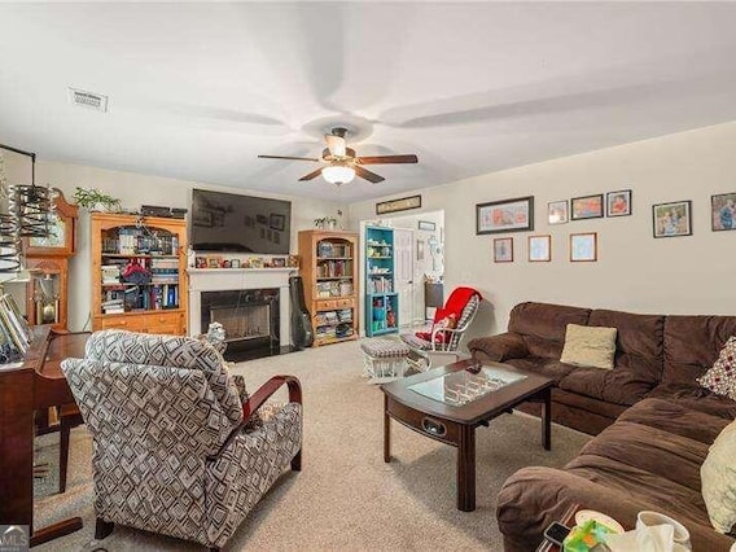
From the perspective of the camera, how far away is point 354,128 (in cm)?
304

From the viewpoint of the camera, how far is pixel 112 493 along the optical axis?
1693mm

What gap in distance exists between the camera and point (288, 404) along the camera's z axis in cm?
230

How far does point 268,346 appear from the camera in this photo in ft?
18.9

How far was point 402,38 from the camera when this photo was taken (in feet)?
6.14

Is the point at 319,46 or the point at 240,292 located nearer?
the point at 319,46

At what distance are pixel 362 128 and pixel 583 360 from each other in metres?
2.71

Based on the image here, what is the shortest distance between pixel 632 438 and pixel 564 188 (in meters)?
2.90

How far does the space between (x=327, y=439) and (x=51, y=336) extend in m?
2.21

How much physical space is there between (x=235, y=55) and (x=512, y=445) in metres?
3.04

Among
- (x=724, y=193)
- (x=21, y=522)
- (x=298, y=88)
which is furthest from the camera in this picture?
(x=724, y=193)

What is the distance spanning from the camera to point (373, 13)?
1.69 metres

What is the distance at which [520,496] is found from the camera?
1305mm

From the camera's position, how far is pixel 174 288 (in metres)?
4.68

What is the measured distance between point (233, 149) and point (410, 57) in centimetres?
219

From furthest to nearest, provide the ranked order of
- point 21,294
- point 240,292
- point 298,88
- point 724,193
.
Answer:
point 240,292, point 21,294, point 724,193, point 298,88

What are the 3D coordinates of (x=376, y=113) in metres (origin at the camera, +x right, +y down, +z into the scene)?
(0.06, -1.19, 2.76)

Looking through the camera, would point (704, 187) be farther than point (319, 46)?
Yes

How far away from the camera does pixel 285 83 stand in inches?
90.1

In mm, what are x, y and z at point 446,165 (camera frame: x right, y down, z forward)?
(883, -1251, 4256)

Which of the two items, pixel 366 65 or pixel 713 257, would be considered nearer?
pixel 366 65

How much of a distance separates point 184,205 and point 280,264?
1614 millimetres

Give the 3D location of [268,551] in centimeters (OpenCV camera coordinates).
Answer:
(-45, 125, 169)
